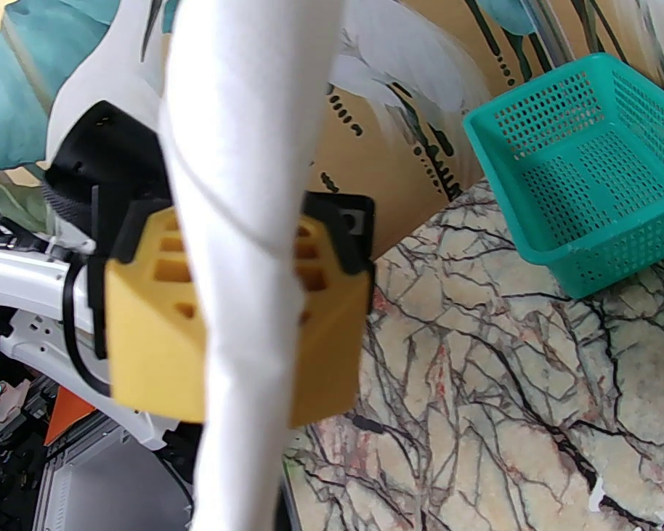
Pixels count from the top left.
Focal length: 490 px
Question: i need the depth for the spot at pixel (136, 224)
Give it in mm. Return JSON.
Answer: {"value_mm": 118}

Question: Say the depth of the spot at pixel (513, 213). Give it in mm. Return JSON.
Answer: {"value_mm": 461}

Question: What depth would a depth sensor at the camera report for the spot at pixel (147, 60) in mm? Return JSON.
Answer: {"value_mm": 589}

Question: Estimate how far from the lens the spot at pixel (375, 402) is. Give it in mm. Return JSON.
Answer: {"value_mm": 535}

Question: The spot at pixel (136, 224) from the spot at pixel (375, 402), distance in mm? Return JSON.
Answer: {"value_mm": 459}

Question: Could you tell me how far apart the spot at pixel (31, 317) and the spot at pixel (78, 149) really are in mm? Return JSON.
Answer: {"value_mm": 254}

